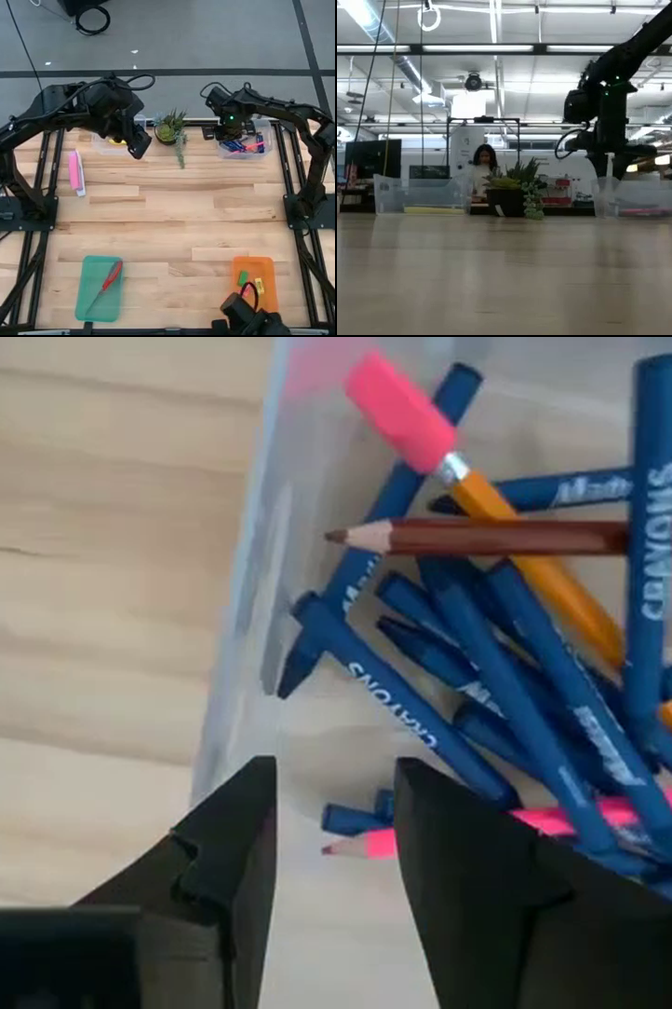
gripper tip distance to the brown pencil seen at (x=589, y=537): 0.07m.
